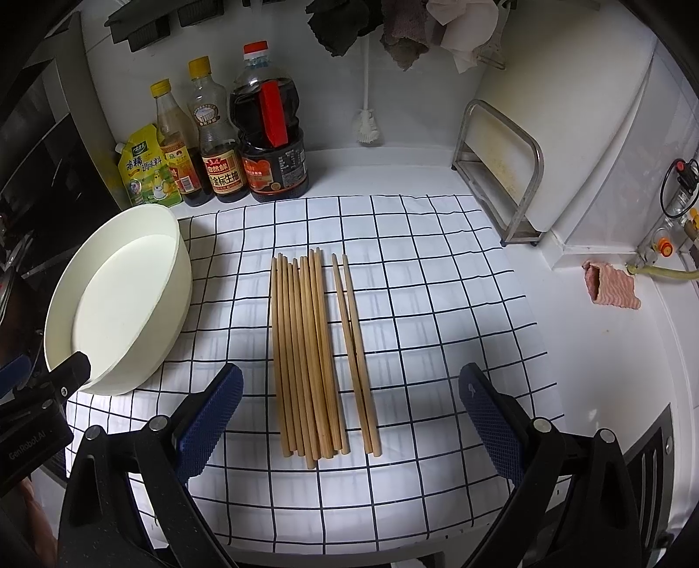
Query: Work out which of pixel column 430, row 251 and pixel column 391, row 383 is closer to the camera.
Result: Out of pixel column 430, row 251 and pixel column 391, row 383, closest to the camera is pixel column 391, row 383.
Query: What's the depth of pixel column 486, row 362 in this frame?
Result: Pixel column 486, row 362 sits 10.3 inches from the camera.
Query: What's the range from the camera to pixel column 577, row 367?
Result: The range from the camera to pixel column 577, row 367 is 10.1 inches.
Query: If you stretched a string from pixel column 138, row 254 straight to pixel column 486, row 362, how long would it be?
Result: Between pixel column 138, row 254 and pixel column 486, row 362, the distance is 19.9 inches.
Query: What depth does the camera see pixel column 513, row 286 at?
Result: In camera coordinates, pixel column 513, row 286 has a depth of 11.8 inches.
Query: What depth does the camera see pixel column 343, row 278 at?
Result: The depth at pixel column 343, row 278 is 12.8 inches.
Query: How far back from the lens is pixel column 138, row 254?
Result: In camera coordinates, pixel column 138, row 254 has a depth of 12.7 inches.
